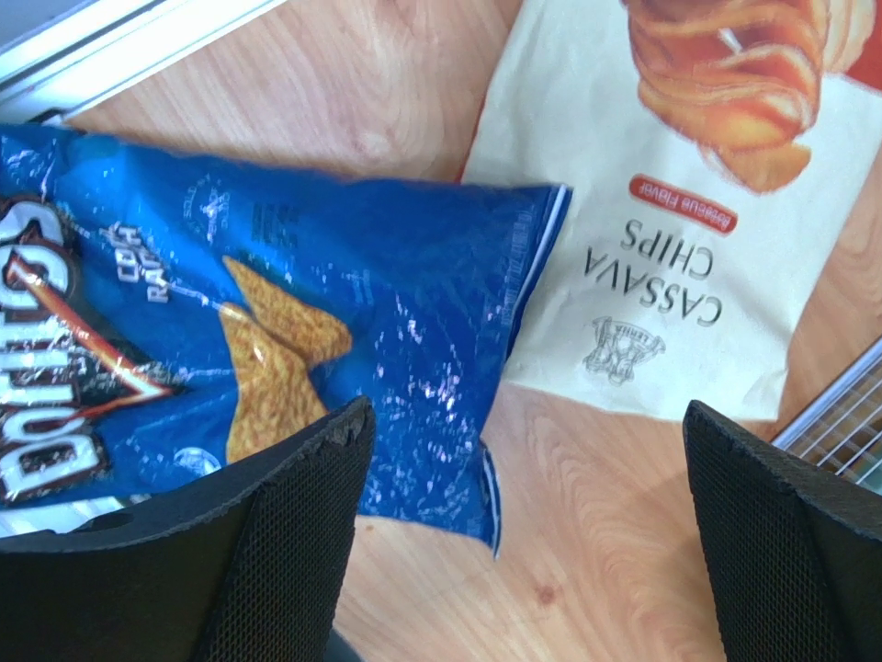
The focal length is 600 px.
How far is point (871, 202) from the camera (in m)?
0.33
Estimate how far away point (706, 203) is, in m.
0.23
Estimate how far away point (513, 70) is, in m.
0.24
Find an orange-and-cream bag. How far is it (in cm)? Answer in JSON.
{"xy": [692, 107], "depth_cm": 22.0}
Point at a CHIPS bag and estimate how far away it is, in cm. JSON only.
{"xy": [186, 297], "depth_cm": 24.4}
